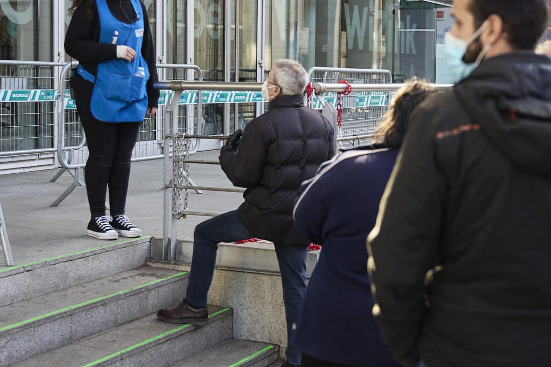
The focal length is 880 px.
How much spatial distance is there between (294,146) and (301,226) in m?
1.72

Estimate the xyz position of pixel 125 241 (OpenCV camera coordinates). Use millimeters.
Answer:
(-1011, 387, 5981)

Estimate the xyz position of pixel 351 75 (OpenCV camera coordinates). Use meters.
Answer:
(1.40, -2.00, 16.13)

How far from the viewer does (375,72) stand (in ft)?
39.4

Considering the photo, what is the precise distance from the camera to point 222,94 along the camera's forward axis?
27.3 ft

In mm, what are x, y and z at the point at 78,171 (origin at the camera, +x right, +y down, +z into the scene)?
(-1760, -113, 7924)

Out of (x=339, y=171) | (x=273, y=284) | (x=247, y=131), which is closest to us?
(x=339, y=171)

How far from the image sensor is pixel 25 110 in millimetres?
8116

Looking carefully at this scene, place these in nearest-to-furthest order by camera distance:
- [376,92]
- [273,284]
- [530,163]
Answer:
[530,163]
[273,284]
[376,92]

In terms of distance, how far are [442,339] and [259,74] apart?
1237 centimetres

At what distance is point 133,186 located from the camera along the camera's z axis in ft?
29.5

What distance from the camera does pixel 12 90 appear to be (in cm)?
802

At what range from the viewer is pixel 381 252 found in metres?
1.99

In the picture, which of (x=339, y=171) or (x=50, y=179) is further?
(x=50, y=179)

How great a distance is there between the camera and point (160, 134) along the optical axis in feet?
38.0

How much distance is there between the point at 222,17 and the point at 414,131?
1166 centimetres

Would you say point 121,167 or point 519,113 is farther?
point 121,167

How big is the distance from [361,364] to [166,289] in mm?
3145

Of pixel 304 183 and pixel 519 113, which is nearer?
pixel 519 113

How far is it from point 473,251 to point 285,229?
2.80m

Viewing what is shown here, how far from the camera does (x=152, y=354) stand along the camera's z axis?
16.5 ft

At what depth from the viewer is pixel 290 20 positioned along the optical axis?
15102 millimetres

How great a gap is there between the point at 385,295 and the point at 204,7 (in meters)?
11.4
